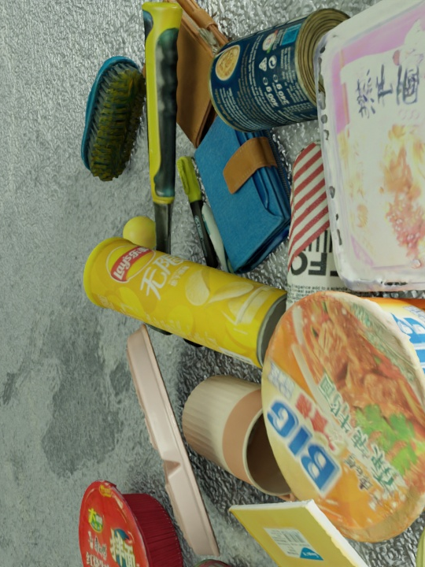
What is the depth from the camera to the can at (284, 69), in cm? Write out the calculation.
Edge pixels: (211, 67), (349, 17)
Physical span across the view ≈ 11.2 cm
Apparent span = √((349 - 211)² + (67 - 17)²) = 147 px
Focal length ≈ 720 px
Depth = focal length · physical span / apparent span = 720 · 11.2 / 147 = 54.9 cm
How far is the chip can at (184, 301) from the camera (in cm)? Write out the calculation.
Edge pixels: (87, 259), (274, 330)
Physical span across the view ≈ 17.9 cm
Apparent span = √((274 - 87)² + (330 - 259)²) = 200 px
Depth = focal length · physical span / apparent span = 720 · 17.9 / 200 = 64.4 cm
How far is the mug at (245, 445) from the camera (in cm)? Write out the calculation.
Edge pixels: (230, 376), (266, 494)
Physical span across the view ≈ 10.8 cm
Apparent span = √((266 - 230)² + (494 - 376)²) = 123 px
Depth = focal length · physical span / apparent span = 720 · 10.8 / 123 = 63.2 cm
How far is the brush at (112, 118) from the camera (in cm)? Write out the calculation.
Edge pixels: (125, 57), (100, 180)
Physical span across the view ≈ 14.3 cm
Apparent span = √((125 - 100)² + (180 - 57)²) = 126 px
Depth = focal length · physical span / apparent span = 720 · 14.3 / 126 = 81.7 cm
